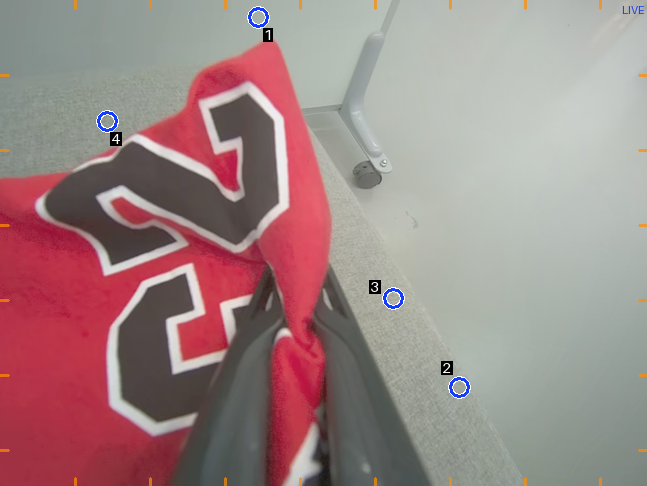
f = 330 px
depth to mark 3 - 185 mm
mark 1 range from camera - 532 mm
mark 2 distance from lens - 170 mm
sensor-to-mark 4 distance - 218 mm
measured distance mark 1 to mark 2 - 596 mm
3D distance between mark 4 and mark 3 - 225 mm
